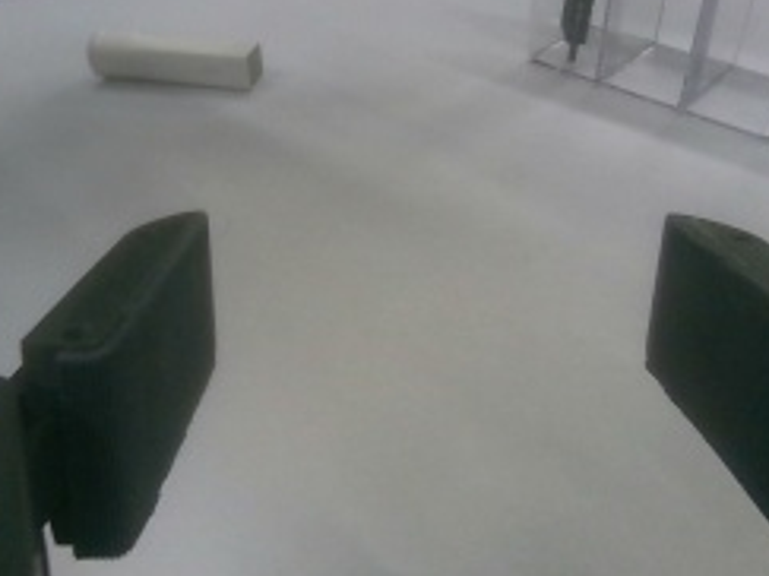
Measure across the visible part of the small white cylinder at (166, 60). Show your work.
Actual size ≈ 9.2 cm
Edges: (89, 55), (259, 68)
Size in pixels = sqrt((259 - 89)^2 + (68 - 55)^2) = 170 px
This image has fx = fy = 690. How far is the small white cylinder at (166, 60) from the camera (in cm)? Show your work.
Depth = focal length * actual size / size in pixels = 690 * 9.2 / 170 = 37.3 cm
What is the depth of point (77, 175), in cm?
29.7
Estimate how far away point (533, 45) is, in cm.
34.9
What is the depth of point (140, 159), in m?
0.305
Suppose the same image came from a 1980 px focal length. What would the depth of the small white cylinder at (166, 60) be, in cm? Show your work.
Depth = focal length * actual size / size in pixels = 1980 * 9.2 / 170 = 107.2 cm
